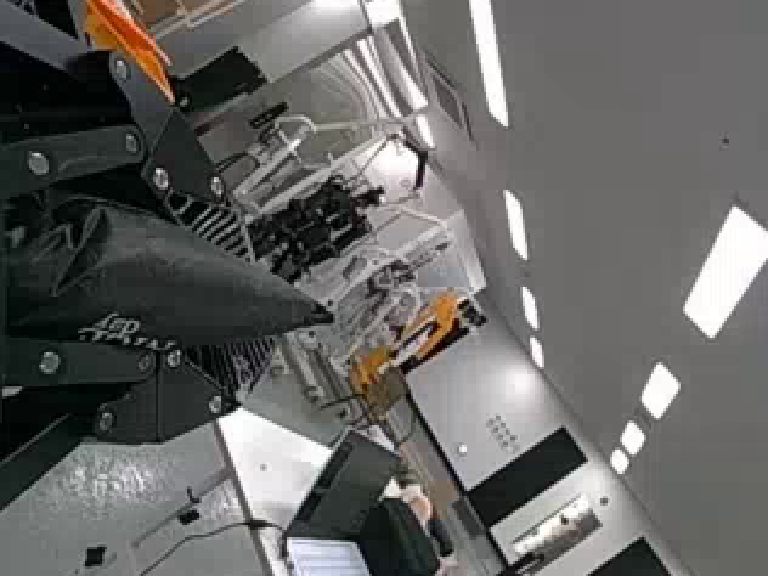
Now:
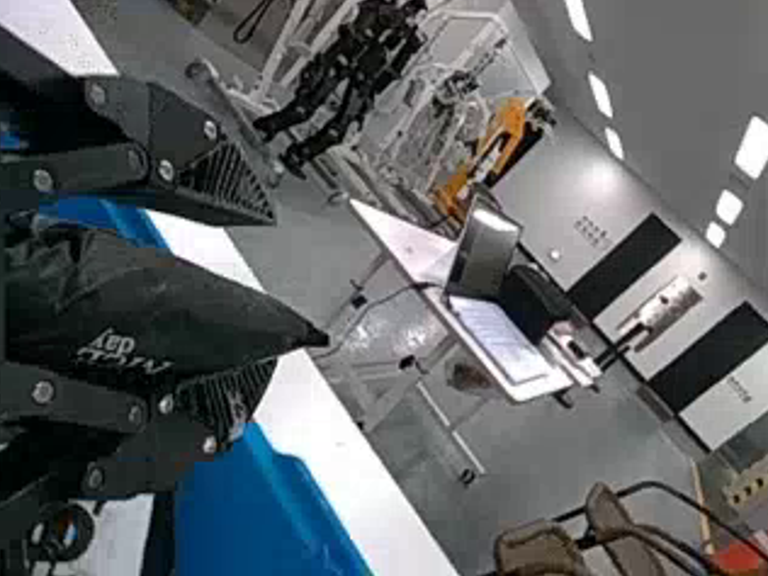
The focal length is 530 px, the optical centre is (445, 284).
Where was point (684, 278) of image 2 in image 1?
[586, 499]
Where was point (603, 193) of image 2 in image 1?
[520, 397]
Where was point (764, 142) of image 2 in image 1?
[666, 388]
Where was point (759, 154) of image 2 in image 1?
[661, 397]
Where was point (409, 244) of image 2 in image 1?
[269, 458]
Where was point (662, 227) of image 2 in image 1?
[570, 442]
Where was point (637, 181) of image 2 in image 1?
[553, 392]
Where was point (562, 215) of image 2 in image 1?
[476, 410]
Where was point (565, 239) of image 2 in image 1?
[475, 435]
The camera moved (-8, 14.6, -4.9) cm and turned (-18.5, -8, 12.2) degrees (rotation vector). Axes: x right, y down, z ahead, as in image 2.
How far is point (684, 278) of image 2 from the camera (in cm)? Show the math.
Same point in image 1: (586, 499)
Lens distortion: small
Corrected for the turn = (586, 499) rotated by (18.5, 8, -12.2) degrees = (681, 283)
Parallax in y = 283 − 278 = 5 px, too small to triangulate
Depth ≈ 862.4 cm
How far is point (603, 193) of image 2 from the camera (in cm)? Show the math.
Same point in image 1: (520, 397)
Lens distortion: small
Corrected for the turn = (520, 397) rotated by (18.5, 8, -12.2) degrees = (601, 199)
Parallax in y = 199 − 193 = 6 px, too small to triangulate
Depth ≈ 865.6 cm
